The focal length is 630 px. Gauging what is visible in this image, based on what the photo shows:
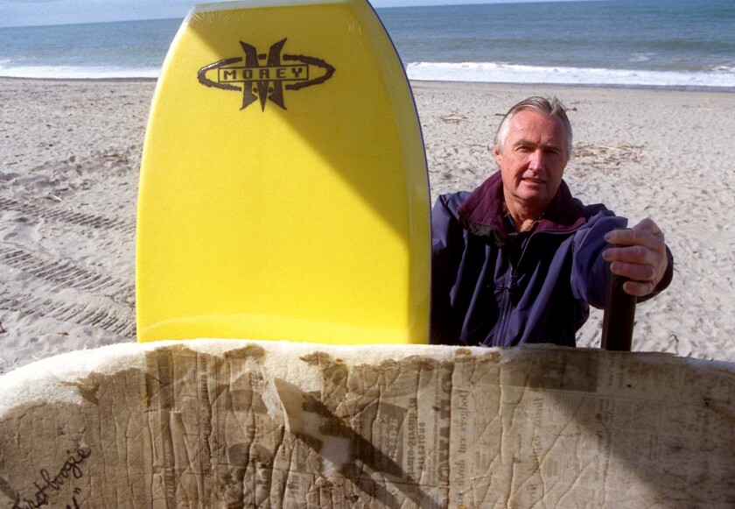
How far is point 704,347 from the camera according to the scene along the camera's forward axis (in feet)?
12.1

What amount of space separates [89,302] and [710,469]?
11.9ft

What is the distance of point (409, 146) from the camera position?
139 centimetres

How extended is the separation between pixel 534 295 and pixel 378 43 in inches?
31.1

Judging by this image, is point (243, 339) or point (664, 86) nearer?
point (243, 339)

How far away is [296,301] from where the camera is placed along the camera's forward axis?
1454 mm

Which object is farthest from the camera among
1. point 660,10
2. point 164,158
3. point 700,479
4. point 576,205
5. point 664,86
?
point 660,10

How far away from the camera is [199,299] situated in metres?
1.52

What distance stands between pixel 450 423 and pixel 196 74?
0.97 meters

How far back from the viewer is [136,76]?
1969 centimetres

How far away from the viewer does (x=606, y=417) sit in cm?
122

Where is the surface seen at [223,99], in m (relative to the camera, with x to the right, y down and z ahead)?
(-0.33, -0.36, 1.45)

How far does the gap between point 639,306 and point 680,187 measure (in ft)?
9.85

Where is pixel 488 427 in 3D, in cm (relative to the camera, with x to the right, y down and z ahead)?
(25, 35, 127)

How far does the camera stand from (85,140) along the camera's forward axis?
328 inches

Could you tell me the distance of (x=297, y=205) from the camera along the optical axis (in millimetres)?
1428

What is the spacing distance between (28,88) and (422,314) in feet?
53.7

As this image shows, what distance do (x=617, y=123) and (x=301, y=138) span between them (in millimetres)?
9646

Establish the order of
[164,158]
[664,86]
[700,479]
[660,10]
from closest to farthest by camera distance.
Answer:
1. [700,479]
2. [164,158]
3. [664,86]
4. [660,10]

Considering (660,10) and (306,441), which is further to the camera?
(660,10)

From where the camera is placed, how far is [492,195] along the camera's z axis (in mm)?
1886

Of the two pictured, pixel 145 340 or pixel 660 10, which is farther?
pixel 660 10

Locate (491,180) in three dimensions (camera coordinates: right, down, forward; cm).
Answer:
(38, -23, 194)
